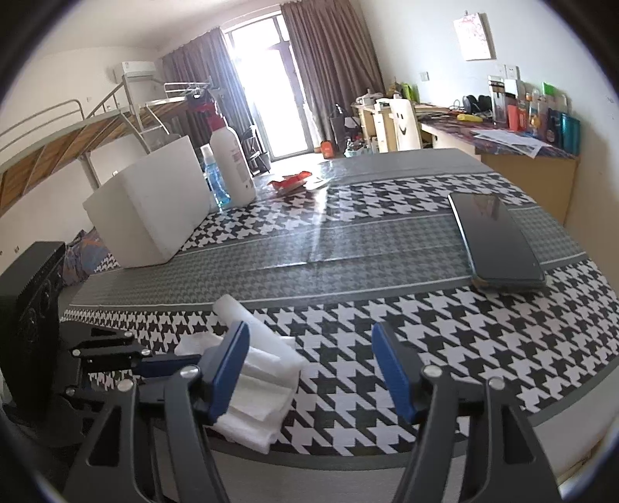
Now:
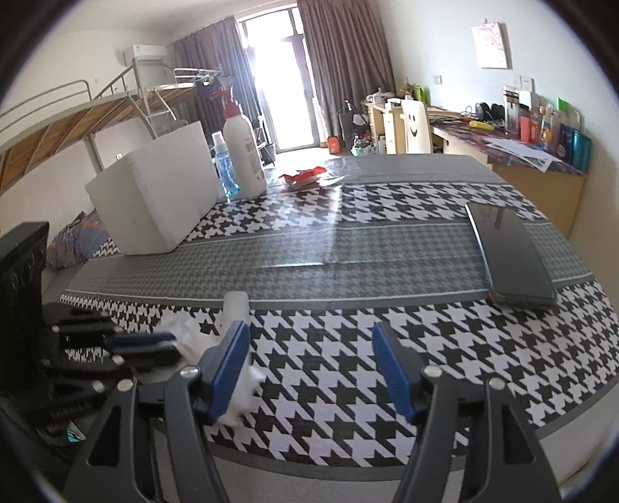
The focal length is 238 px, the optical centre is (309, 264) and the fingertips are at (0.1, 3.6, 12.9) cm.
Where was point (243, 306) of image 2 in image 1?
[231, 308]
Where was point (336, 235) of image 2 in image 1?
[320, 235]
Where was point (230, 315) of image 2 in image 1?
[220, 316]
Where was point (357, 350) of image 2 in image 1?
[337, 342]
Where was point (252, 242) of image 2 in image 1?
[242, 248]
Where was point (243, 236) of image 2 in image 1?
[233, 243]
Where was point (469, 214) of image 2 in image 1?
[452, 204]
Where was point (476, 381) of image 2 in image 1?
[462, 369]
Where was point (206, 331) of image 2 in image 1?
[198, 332]
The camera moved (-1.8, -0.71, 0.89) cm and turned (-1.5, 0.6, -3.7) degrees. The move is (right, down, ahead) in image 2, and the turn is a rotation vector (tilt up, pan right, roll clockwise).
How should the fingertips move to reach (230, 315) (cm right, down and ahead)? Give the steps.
In image 1: (220, 316)
Lens distortion: too large to triangulate
Depth by eye ≈ 18.7 cm
Right of the camera ≈ -6.6 cm
Down from the camera ≈ 4.2 cm
From the fingertips = (right, down, depth) - fingertips = (-6.6, 4.2, 18.7) - (0.1, 3.6, 12.9) = (-6.7, 0.6, 5.8) cm
If I closed now, would that point be between the fingertips? no
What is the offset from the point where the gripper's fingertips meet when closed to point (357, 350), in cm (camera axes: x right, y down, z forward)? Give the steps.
In image 1: (337, 342)
Lens distortion: small
Corrected for the turn = (337, 342) rotated by (1.5, -0.6, 3.7) degrees = (329, 337)
Shift in x = 329 - 357 = -28 px
Pixels from centre = 329 - 309 = 20 px
Depth = (focal length × move right - pixels from centre × move ahead) / shift = (238 × (-1.8) - 20 × 0.89) / (-28) = (-428.4 - 17.8) / (-28) = -446.2 / (-28) = 15.9 cm
Right of the camera ≈ 3.4 cm
Down from the camera ≈ 6.2 cm
From the fingertips = (right, down, depth) - fingertips = (3.4, 6.2, 15.9) - (0.1, 3.6, 12.9) = (3.3, 2.6, 3.0) cm
If I closed now, would that point be between the fingertips? no
